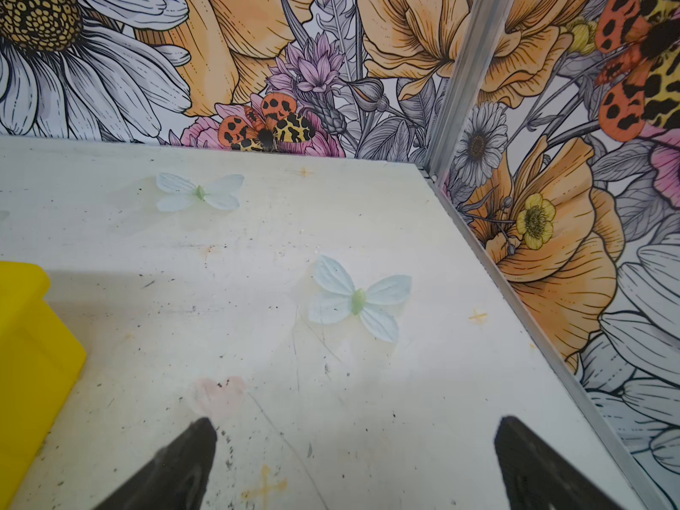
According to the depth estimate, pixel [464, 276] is 32.2 centimeters from the camera.
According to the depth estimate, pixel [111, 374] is 20.6 centimeters from the camera.
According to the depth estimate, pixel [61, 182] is 35.5 centimeters from the camera.
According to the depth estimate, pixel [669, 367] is 22.1 centimeters from the camera.
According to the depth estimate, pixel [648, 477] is 23.1 centimeters from the camera.
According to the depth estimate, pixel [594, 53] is 28.2 centimeters from the camera.
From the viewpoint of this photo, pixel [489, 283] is 31.9 centimeters away.
